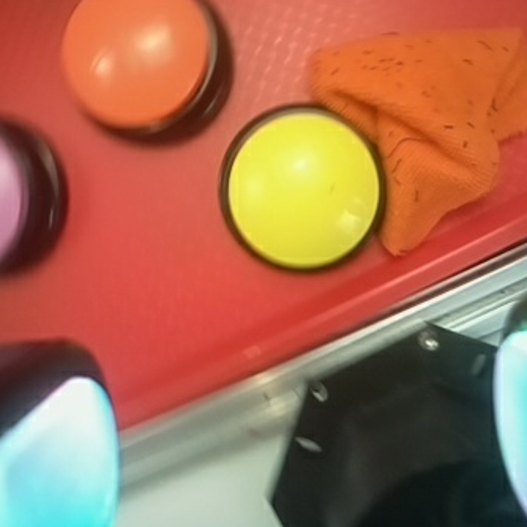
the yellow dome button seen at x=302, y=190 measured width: 7.7 cm
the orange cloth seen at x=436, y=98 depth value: 23.6 cm
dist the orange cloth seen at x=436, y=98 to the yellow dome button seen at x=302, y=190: 7.4 cm
